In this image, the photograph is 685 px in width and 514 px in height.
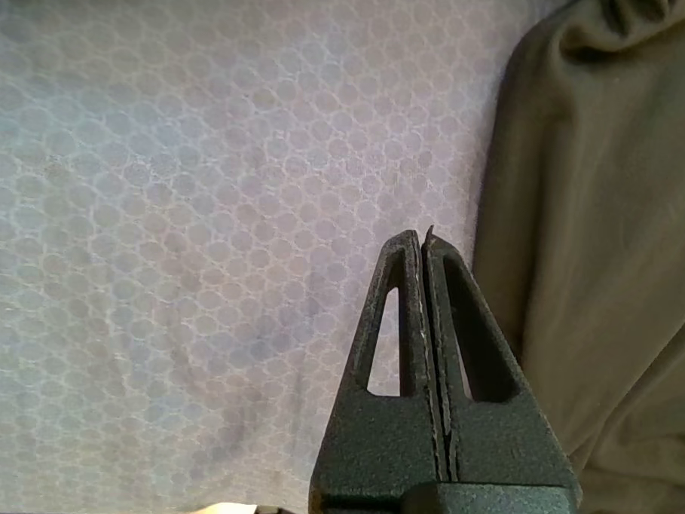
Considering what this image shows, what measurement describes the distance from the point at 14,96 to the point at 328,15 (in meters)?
0.090

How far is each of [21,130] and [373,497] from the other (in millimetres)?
134

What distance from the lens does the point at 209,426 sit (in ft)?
0.592

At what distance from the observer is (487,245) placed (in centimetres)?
18.0

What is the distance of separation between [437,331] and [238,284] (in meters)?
0.090

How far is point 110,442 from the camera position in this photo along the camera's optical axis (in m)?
0.177

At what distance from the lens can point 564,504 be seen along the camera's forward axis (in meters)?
0.063

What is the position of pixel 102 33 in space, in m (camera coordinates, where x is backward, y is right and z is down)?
(-0.138, -0.065, -0.061)

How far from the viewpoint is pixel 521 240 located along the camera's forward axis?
0.577ft

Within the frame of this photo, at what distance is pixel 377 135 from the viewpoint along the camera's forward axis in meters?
0.165

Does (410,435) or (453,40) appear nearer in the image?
(410,435)

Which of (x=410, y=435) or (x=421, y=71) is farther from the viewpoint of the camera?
(x=421, y=71)

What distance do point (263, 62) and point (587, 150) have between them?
11.4cm

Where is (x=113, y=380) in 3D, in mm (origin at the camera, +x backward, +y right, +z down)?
(-166, -76, 41)

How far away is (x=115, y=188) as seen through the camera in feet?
0.483

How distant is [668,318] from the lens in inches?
7.59

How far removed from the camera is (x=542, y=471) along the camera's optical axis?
6.9 cm

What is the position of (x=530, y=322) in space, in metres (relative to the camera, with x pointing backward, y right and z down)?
(-0.179, 0.071, 0.025)

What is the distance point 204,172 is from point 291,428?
0.099 meters

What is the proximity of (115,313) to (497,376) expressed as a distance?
12.3cm
